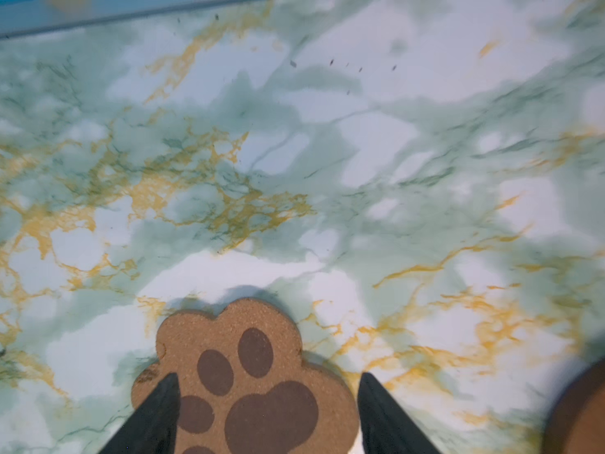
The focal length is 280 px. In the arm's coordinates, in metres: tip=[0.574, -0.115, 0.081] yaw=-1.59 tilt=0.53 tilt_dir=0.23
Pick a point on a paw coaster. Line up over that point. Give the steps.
Paw coaster: pixel (269, 417)
Going straight down, the gripper lands at: (278, 335)
Gap right in the picture ~ -0.005 m
Gap up in the picture ~ -0.042 m
Picture right, in the arm's axes = (cos(yaw), sin(yaw)) = (cos(-1.59), sin(-1.59)) = (-0.019, -1.000)
Picture up, in the arm's axes = (-sin(yaw), cos(yaw)) = (1.000, -0.019)
Move = gap right * picture right + gap up * picture up = -0.005 * (-0.019, -1.000) + (-0.042) * (1.000, -0.019) = (-0.042, 0.006) m
Goal = tip + move = (0.574, -0.115) + (-0.042, 0.006) = (0.532, -0.109) m
Distance to move = sqrt((-0.042)**2 + 0.006**2) = 0.042 m
Lined up already (within 0.02 m)? 0.042 >= 0.02, so no
